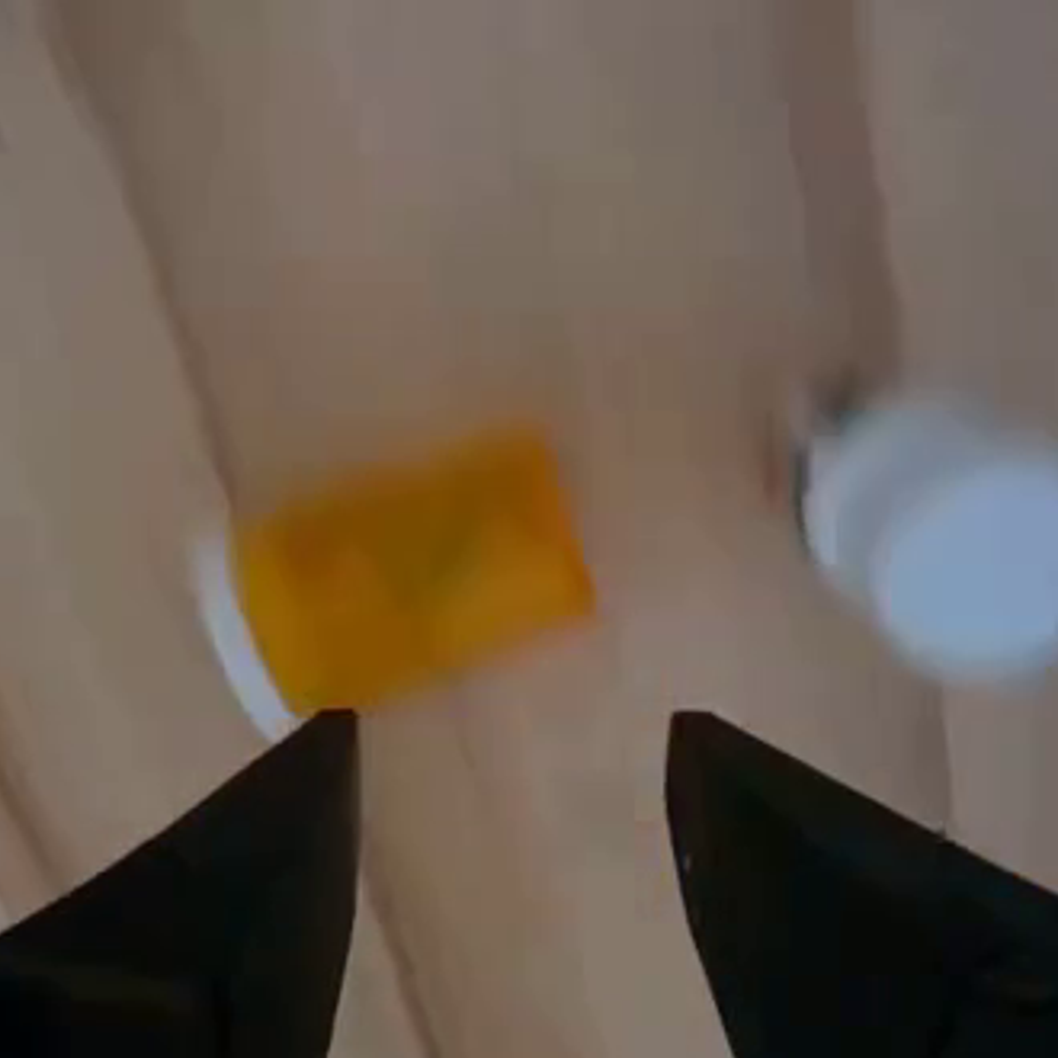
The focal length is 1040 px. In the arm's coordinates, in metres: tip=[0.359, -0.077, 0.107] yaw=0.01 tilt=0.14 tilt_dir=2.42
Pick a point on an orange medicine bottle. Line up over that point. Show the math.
Orange medicine bottle: pixel (415, 572)
Spot straight below the gripper: (540, 570)
Offset right in the image ~ -0.023 m
Offset up in the image ~ -0.001 m
Image right, in the arm's axes = (cos(yaw), sin(yaw)) = (cos(0.01), sin(0.01)) = (1.000, 0.010)
Image up, in the arm's axes = (-sin(yaw), cos(yaw)) = (-0.010, 1.000)
Move = offset right * image right + offset up * image up = -0.023 * (1.000, 0.010) + (-0.001) * (-0.010, 1.000) = (-0.023, -0.001) m
Goal = tip + move = (0.359, -0.077) + (-0.023, -0.001) = (0.336, -0.078) m
Length of the move = sqrt((-0.023)**2 + (-0.001)**2) = 0.023 m
Already lined up (within 0.02 m)? 0.023 >= 0.02, so no
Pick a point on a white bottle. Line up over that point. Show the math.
White bottle: pixel (966, 546)
Spot straight below the gripper: (540, 570)
Offset right in the image ~ 0.063 m
Offset up in the image ~ 0.012 m
Image right, in the arm's axes = (cos(yaw), sin(yaw)) = (cos(0.01), sin(0.01)) = (1.000, 0.010)
Image up, in the arm's axes = (-sin(yaw), cos(yaw)) = (-0.010, 1.000)
Move = offset right * image right + offset up * image up = 0.063 * (1.000, 0.010) + 0.012 * (-0.010, 1.000) = (0.063, 0.013) m
Goal = tip + move = (0.359, -0.077) + (0.063, 0.013) = (0.422, -0.064) m
Length of the move = sqrt(0.063**2 + 0.013**2) = 0.064 m
Already lined up (within 0.02 m)? 0.064 >= 0.02, so no
